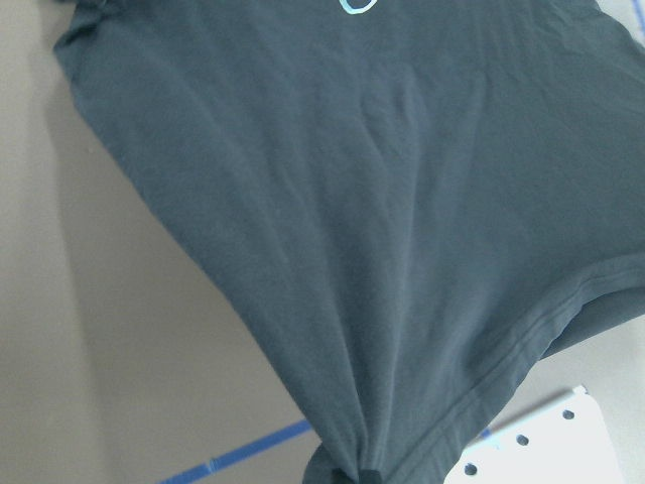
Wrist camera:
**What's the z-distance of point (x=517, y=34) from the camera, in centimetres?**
about 46.1 centimetres

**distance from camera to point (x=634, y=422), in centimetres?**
about 45.7 centimetres

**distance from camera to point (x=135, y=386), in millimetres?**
about 334 millimetres

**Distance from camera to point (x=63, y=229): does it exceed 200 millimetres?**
yes

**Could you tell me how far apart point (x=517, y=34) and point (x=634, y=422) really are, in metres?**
about 0.399 metres

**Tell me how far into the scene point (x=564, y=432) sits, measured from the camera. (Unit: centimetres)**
about 42.9 centimetres

